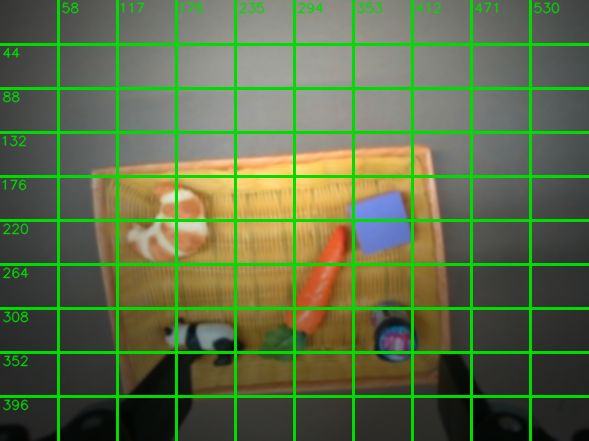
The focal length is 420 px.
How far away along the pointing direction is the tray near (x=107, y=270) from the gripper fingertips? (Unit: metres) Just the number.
0.325

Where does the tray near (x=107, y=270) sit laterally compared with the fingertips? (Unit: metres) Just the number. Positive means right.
-0.264

